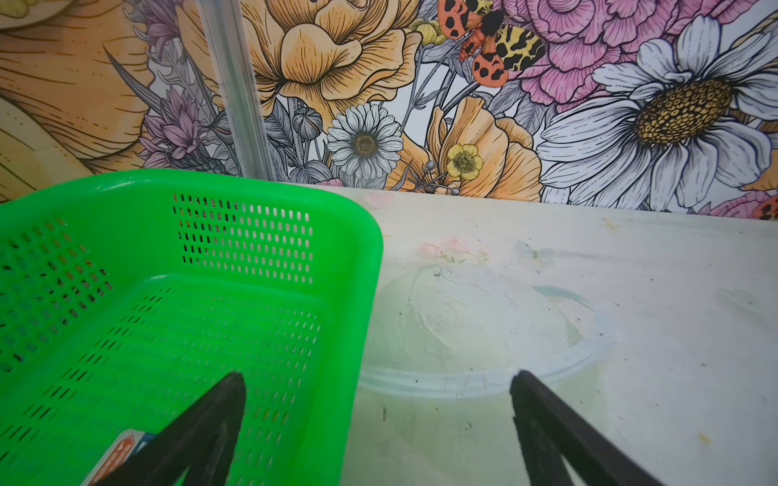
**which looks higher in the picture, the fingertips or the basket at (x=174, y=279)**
the basket at (x=174, y=279)

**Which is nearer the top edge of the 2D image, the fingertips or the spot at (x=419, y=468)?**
the fingertips

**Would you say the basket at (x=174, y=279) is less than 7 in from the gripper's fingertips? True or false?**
false

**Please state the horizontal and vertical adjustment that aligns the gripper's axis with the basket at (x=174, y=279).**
left 7.6 in and down 2.6 in

